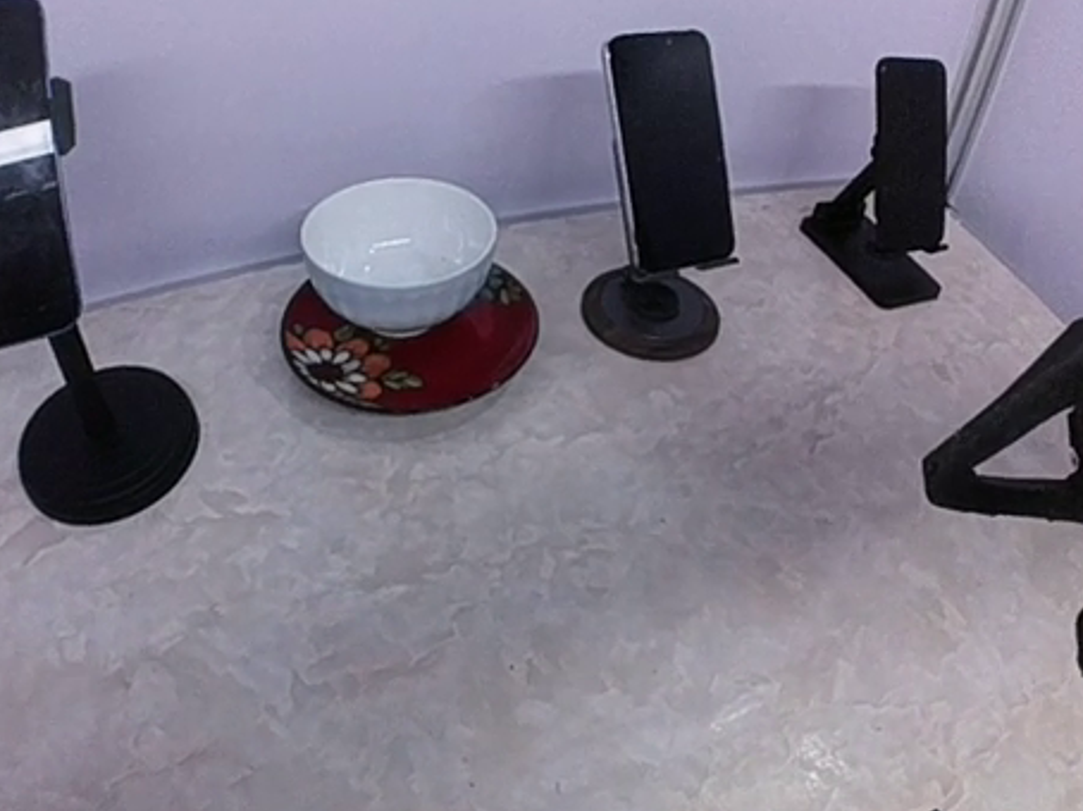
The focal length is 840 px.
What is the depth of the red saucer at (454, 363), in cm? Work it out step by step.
Physical size: about 15.2 cm
Opposite edges: (286, 356), (537, 331)
Apparent size = sqrt((537 - 286)^2 + (356 - 331)^2) = 252 px
Depth = focal length * physical size / apparent size = 840 * 15.2 / 252 = 50.7 cm
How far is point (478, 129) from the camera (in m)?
0.58
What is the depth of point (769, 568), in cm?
43.5
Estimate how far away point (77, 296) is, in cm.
30.6
